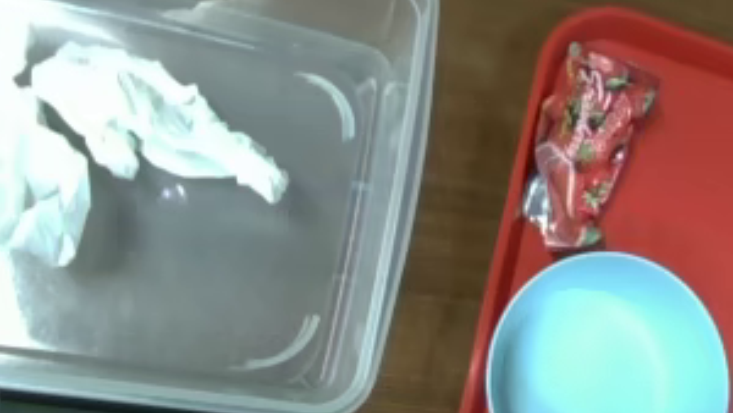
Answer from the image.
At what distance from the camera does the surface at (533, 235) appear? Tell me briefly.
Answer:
Depth: 40.5 centimeters.
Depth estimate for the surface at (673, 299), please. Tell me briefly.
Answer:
That's 36.7 centimeters.
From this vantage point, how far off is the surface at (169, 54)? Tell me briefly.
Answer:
40.4 centimeters from the camera.
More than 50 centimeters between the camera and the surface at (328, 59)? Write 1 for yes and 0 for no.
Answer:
0
